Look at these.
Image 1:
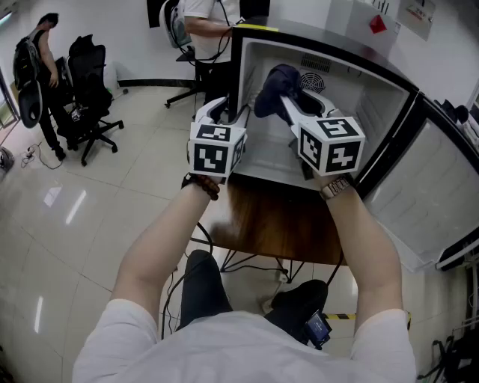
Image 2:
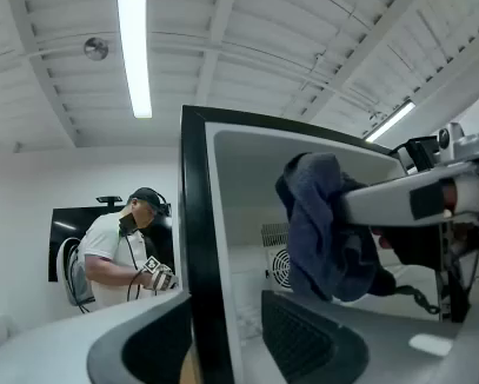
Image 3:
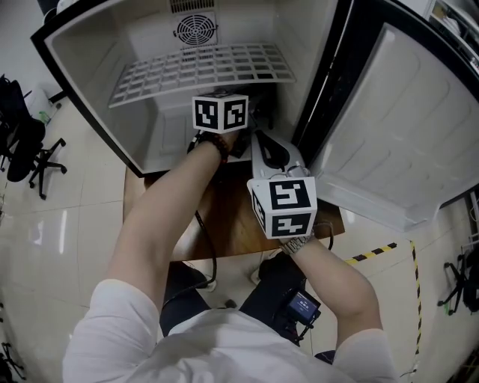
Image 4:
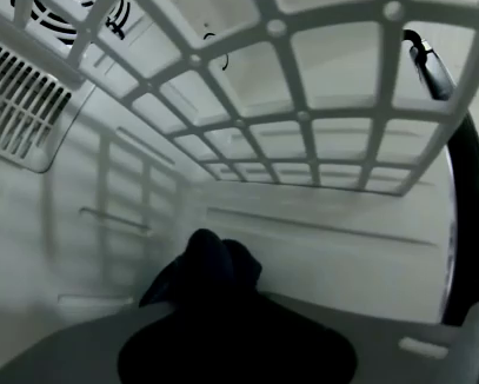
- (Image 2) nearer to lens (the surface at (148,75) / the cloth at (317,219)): the cloth at (317,219)
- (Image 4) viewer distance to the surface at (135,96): 77 mm
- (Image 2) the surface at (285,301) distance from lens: 78 mm
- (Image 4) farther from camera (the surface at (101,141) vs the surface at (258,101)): the surface at (258,101)
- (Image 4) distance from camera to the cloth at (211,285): 88 mm
